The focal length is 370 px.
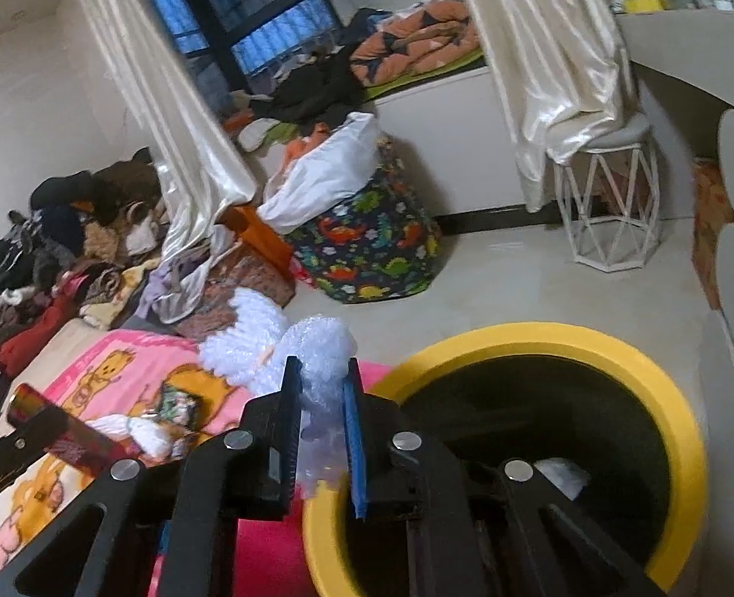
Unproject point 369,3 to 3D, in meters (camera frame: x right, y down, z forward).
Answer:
(0.076, -1.637, 1.563)

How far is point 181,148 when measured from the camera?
4.982 feet

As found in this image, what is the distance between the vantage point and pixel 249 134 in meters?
1.606

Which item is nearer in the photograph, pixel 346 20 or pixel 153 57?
pixel 153 57

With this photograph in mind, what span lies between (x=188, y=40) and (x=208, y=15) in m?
0.246

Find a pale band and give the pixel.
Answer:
(318, 353)

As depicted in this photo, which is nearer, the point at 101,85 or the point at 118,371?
the point at 118,371

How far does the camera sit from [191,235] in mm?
1601

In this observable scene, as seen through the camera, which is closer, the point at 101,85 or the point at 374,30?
the point at 374,30

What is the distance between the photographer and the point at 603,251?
1026mm

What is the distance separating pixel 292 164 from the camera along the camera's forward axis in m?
1.128

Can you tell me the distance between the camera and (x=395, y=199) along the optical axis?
116.7 cm

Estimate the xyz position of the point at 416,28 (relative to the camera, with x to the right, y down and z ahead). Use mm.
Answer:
(210, -948, 1042)

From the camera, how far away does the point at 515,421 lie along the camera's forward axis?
307 millimetres

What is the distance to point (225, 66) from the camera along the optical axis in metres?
2.093

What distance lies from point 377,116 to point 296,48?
116.2cm

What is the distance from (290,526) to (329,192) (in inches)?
37.82

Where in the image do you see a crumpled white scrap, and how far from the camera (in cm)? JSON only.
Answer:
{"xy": [562, 474], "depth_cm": 27.8}

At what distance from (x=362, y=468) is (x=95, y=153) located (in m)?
2.894
